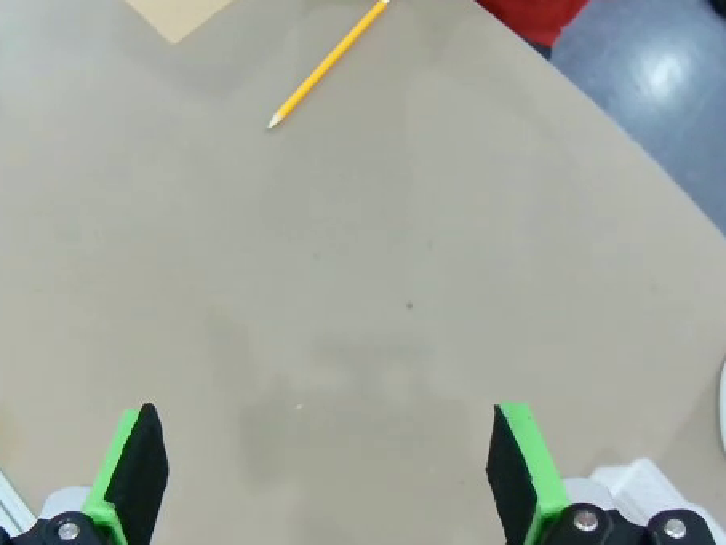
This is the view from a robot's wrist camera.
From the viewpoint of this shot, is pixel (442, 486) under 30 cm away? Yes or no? no
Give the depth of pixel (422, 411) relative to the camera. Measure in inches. 16.8 in
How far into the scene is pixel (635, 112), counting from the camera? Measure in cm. 148.7 cm
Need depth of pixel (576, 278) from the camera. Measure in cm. 45.2 cm
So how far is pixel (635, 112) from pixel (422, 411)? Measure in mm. 1405 mm
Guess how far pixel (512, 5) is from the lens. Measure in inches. 24.6 in
